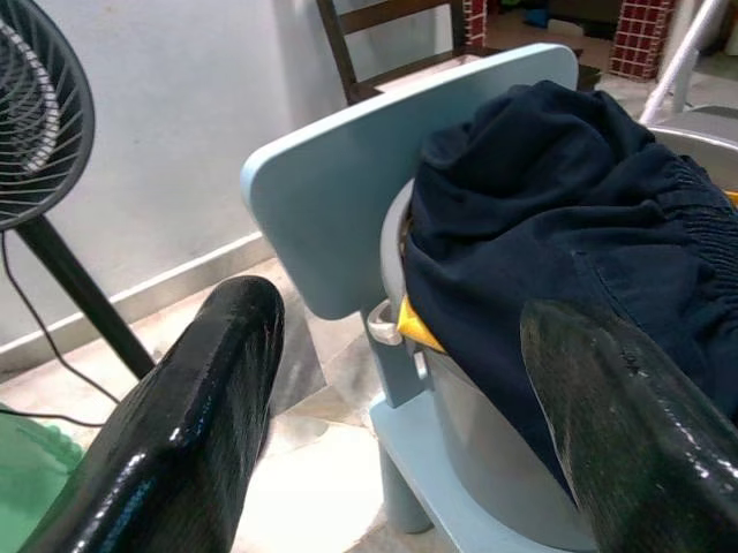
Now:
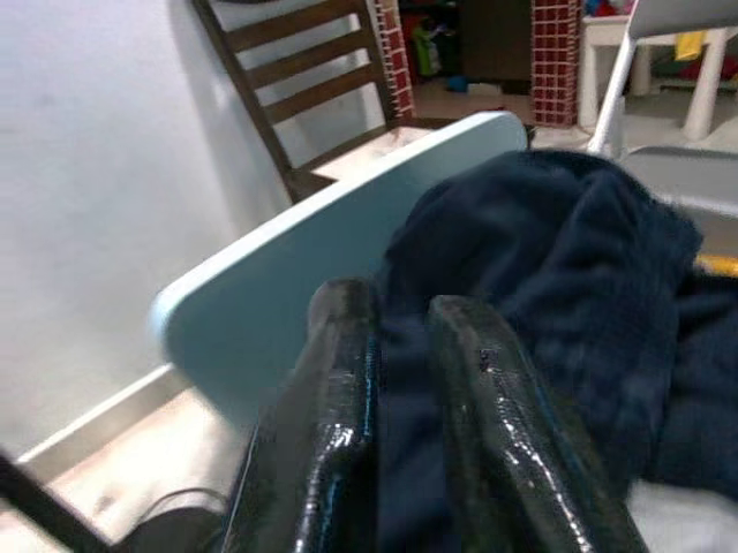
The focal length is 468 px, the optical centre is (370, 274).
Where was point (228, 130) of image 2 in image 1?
[301, 35]
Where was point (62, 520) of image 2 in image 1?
[132, 349]
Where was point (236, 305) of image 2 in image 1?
[304, 176]
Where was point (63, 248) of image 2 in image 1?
[142, 127]
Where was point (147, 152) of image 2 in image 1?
[224, 46]
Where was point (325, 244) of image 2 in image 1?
[382, 139]
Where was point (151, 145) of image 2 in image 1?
[229, 40]
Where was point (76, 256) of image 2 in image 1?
[152, 136]
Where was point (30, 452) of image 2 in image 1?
hidden
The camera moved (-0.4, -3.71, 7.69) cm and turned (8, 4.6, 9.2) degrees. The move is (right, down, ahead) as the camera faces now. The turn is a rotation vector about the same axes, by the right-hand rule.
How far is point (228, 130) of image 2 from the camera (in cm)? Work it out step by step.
In image 1: (301, 35)
Lens distortion: small
Without the rotation = (301, 35) rotated by (-8, -4.6, -9.2) degrees = (236, 125)
Shift in x = 236 - 228 = 8 px, too small to triangulate
Estimated depth ≈ 102.6 cm
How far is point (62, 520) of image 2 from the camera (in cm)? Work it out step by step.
In image 1: (132, 349)
Lens distortion: small
Without the rotation = (132, 349) rotated by (-8, -4.6, -9.2) degrees = (94, 467)
Shift in y = 467 - 520 = -53 px
Pixels from centre = 467 - 274 = 193 px
Depth = (focal length × move down - pixels from centre × move ahead) / shift = (468 × (-3.71) - 193 × 7.69) / (-53) = (-1736.28 - 1484.17) / (-53) = -3220.45 / (-53) = 60.8 cm
